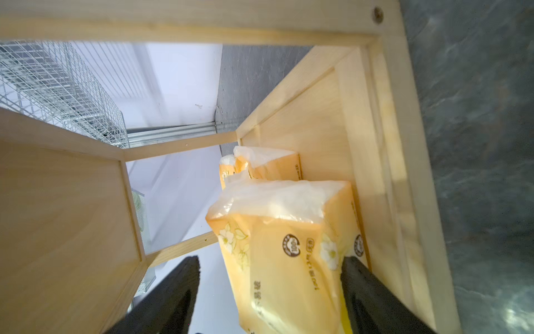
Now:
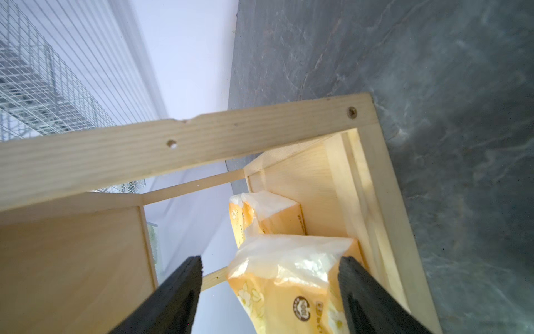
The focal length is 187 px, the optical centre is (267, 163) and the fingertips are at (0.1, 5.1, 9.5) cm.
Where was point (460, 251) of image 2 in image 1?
[492, 154]
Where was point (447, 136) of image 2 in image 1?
[496, 4]
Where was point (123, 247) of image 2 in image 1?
[100, 197]
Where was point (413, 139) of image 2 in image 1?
[447, 24]
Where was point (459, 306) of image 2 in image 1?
[480, 223]
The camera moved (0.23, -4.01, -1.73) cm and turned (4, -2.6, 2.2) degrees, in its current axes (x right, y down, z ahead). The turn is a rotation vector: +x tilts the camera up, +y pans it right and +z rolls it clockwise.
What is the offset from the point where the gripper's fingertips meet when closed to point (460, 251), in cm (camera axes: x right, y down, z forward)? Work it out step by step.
Match in image 1: (492, 154)
Lens distortion: small
Corrected for the turn = (492, 154) rotated by (-4, 2.6, -2.2) degrees = (513, 158)
Disparity in y = 158 − 251 = -93 px
Pixels from centre = 158 − 163 = -5 px
Depth = (focal length × move down − pixels from centre × move ahead) / disparity = (187 × (-4.01) − (-5) × (-1.73)) / (-93) = (-749.87 − 8.65) / (-93) = -758.52 / (-93) = 8.2 cm
Right of the camera ≈ 8.4 cm
Down from the camera ≈ 3.6 cm
From the fingertips = (right, down, depth) − fingertips = (8.4, 3.6, 8.2) − (0.1, 5.1, 9.5) = (8.3, -1.5, -1.3) cm
Between the fingers? no
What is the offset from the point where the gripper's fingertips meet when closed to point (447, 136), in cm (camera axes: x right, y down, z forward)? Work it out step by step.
Match in image 1: (496, 4)
Lens distortion: small
Corrected for the turn = (496, 4) rotated by (-4, 2.6, -2.2) degrees = (498, 9)
Disparity in y = 9 − 136 = -127 px
Pixels from centre = 9 − 163 = -154 px
Depth = (focal length × move down − pixels from centre × move ahead) / disparity = (187 × (-4.01) − (-154) × (-1.73)) / (-127) = (-749.87 − 266.42) / (-127) = -1016.29 / (-127) = 8.0 cm
Right of the camera ≈ 7.7 cm
Down from the camera ≈ -1.0 cm
From the fingertips = (right, down, depth) − fingertips = (7.7, -1.0, 8.0) − (0.1, 5.1, 9.5) = (7.6, -6.1, -1.5) cm
Between the fingers? no
